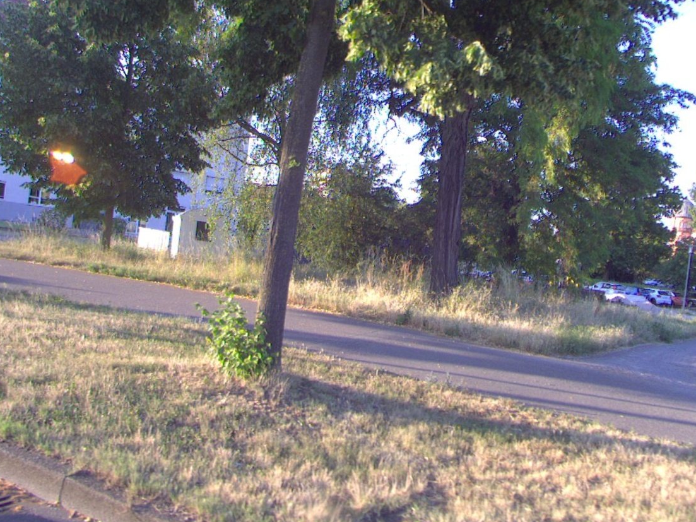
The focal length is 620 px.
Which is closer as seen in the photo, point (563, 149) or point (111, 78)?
point (563, 149)

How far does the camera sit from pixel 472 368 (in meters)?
8.79

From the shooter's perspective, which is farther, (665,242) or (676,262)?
(665,242)

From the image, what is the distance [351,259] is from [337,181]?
11.1 ft

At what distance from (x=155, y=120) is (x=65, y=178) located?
287 cm

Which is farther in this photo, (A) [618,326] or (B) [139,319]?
(A) [618,326]

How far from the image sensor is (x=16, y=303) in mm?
9387

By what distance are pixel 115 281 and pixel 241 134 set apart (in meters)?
10.1

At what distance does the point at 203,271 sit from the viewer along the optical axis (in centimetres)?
1558

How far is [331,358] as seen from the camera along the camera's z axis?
8.13 metres

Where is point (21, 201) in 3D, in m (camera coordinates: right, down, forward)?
(-24.68, -4.32, 48.49)

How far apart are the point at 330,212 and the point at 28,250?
9771 mm

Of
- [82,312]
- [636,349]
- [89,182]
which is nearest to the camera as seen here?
[82,312]

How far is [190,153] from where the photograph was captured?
17129mm

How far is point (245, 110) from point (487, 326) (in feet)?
20.3

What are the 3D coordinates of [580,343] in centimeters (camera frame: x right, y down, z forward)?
(433, 148, 1139)

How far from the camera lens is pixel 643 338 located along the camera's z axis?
15.3 metres

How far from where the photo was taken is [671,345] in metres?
15.9

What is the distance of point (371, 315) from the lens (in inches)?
491

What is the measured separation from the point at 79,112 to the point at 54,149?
144 centimetres

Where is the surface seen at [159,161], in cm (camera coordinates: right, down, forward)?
(-525, -267, 1777)

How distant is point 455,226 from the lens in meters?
15.7

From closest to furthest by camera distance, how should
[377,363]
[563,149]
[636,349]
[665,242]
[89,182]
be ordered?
[377,363] < [563,149] < [636,349] < [89,182] < [665,242]
